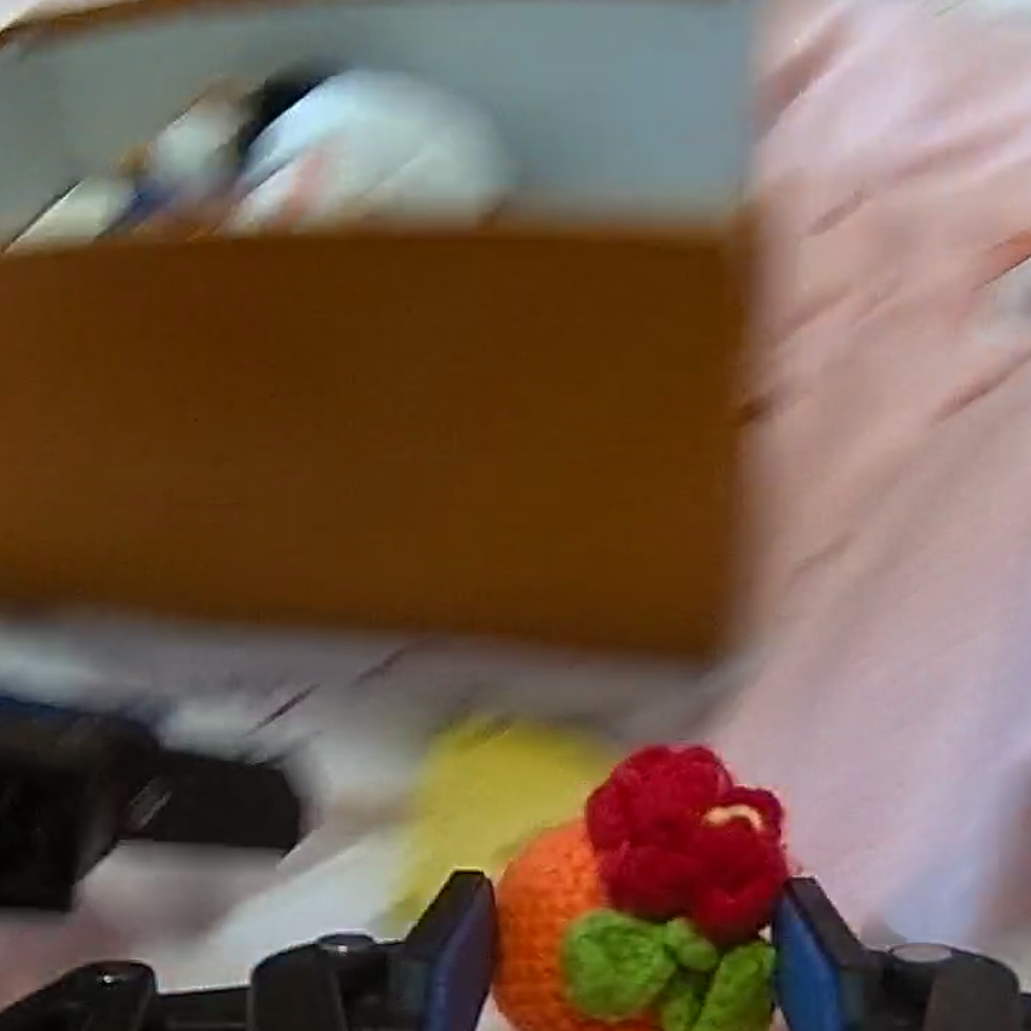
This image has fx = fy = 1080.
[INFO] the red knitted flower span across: 2.9 centimetres
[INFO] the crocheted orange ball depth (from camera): 14.1 centimetres
